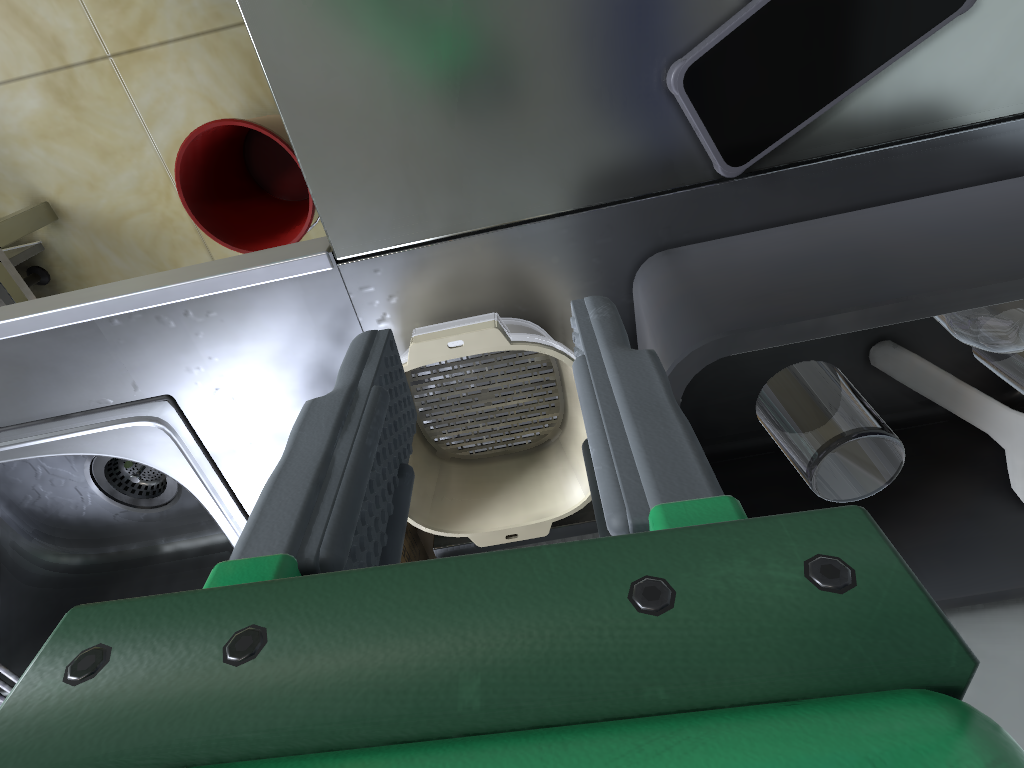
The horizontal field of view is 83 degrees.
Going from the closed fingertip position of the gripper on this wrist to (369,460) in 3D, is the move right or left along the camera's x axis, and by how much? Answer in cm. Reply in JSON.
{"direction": "left", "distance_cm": 2.0}

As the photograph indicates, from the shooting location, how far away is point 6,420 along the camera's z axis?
0.495 m

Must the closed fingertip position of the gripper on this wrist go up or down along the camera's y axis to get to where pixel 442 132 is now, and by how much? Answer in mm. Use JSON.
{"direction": "up", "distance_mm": 160}

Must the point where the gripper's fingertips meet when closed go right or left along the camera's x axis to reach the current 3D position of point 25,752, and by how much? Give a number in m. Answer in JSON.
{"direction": "left", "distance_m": 0.041}

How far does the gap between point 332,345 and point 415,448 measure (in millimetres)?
108

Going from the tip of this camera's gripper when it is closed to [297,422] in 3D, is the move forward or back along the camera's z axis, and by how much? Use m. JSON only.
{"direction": "back", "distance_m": 0.038}

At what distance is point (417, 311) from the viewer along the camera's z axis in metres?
0.456

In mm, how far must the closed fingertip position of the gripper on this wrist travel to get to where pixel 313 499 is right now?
69

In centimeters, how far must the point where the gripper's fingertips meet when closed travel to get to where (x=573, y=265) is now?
30.4

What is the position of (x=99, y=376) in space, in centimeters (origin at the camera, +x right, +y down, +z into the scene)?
(-33.6, -0.6, 47.5)

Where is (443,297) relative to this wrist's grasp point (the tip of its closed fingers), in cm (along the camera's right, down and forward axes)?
(-4.7, -6.1, 29.7)

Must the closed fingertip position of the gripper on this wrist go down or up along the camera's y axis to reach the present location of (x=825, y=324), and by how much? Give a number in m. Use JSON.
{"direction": "up", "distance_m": 0.022}

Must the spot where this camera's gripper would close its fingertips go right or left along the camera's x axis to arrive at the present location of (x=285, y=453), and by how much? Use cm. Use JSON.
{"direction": "left", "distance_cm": 3.6}

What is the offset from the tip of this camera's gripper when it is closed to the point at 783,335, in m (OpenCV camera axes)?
(0.136, -0.017, 0.126)

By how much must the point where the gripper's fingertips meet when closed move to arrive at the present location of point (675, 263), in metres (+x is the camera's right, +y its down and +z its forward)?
(0.119, -0.077, 0.249)

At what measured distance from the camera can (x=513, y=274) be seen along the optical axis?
0.443 m

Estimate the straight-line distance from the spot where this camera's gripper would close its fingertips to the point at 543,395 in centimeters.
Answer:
33.6

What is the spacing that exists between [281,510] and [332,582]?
0.031 m

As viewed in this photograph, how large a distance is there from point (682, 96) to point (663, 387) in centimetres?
32.9

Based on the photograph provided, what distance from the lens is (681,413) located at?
0.326 ft
